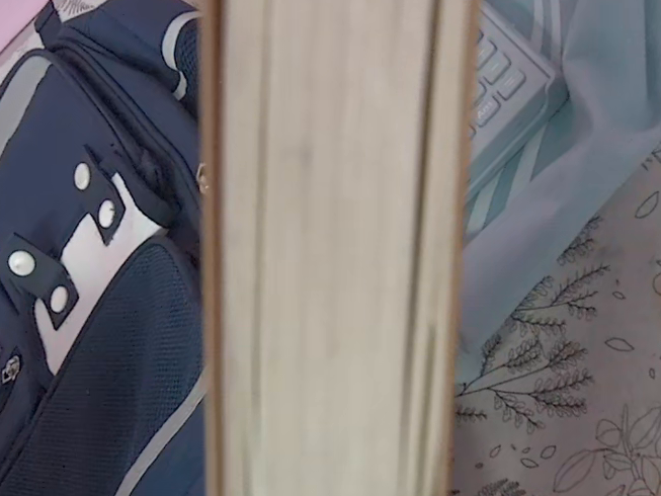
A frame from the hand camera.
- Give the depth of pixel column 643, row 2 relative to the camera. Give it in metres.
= 0.233
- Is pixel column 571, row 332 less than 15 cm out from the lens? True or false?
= false
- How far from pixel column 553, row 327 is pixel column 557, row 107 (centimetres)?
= 8.1
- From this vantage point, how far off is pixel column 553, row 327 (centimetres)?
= 27.4
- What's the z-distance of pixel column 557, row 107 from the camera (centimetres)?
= 25.3
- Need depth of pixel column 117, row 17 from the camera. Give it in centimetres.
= 40.4
